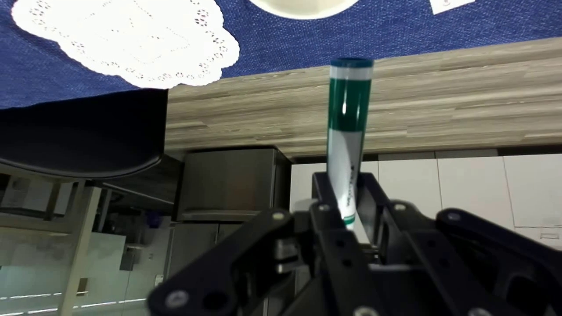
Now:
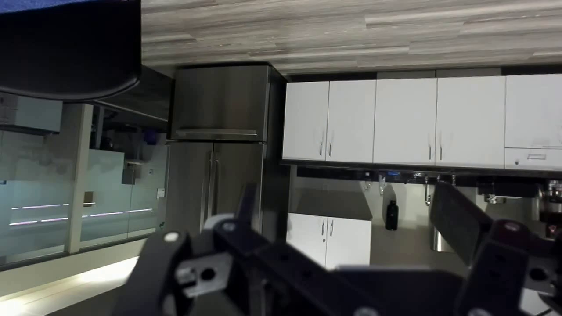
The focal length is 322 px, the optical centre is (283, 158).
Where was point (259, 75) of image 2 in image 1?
[265, 158]
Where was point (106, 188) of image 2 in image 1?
[101, 275]
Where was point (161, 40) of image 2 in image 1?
[175, 127]
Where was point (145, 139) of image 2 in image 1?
[147, 222]
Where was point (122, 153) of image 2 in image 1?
[123, 237]
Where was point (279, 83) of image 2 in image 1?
[284, 165]
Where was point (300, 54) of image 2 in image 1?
[304, 138]
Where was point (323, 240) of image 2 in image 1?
out of view
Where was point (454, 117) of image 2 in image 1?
[458, 196]
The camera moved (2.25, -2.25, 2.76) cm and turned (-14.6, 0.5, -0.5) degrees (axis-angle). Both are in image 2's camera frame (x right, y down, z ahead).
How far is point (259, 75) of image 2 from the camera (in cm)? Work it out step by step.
Same point in image 1: (265, 158)
Lens distortion: small
Without the rotation = (265, 158) rotated by (14.6, -0.5, 0.5) degrees = (262, 74)
Shift in x = 262 − 259 = 3 px, too small to triangulate
Depth by eye ≈ 282.9 cm
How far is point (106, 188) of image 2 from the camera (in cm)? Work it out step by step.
Same point in image 1: (101, 275)
Lens distortion: small
Without the rotation = (101, 275) rotated by (14.6, -0.5, 0.5) degrees = (107, 187)
Shift in x = 107 − 106 = 1 px, too small to triangulate
Depth by eye ≈ 504.3 cm
